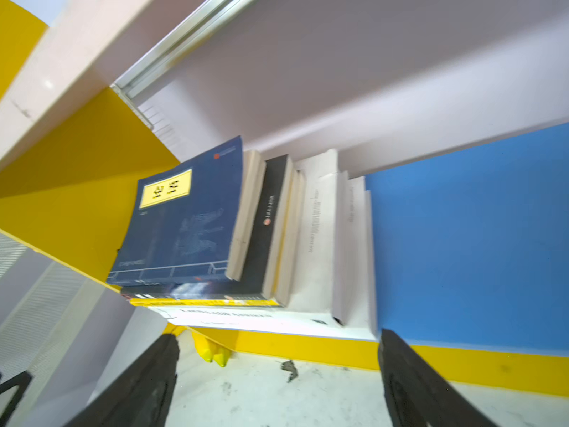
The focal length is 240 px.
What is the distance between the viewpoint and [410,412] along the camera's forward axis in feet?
0.264

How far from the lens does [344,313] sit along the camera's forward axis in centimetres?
21.8

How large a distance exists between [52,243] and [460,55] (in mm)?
523

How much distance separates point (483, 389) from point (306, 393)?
210 mm

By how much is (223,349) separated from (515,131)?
0.572m

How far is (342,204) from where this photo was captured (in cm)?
27.3

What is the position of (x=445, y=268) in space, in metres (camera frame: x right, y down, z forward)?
(0.147, 0.047, 0.229)

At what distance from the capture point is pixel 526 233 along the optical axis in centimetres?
21.5

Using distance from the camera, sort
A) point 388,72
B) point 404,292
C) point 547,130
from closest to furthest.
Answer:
point 404,292
point 547,130
point 388,72

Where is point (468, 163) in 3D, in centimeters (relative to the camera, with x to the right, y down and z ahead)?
(20.7, -5.3, 27.9)

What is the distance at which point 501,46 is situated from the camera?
307mm

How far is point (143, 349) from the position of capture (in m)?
0.570

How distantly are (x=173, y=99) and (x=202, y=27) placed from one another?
5.87 inches

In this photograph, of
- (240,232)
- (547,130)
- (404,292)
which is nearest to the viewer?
(240,232)

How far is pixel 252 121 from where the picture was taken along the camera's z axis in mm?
435

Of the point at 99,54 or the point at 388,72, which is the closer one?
the point at 99,54

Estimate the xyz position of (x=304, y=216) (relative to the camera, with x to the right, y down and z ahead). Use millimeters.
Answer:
(21, 3, 263)

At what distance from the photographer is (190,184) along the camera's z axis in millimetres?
263

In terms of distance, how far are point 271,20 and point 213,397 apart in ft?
1.826

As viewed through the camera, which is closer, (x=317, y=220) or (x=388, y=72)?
(x=317, y=220)

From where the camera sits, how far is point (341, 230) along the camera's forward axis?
0.253 meters

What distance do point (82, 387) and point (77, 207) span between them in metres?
0.584

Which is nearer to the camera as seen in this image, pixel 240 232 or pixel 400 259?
pixel 240 232
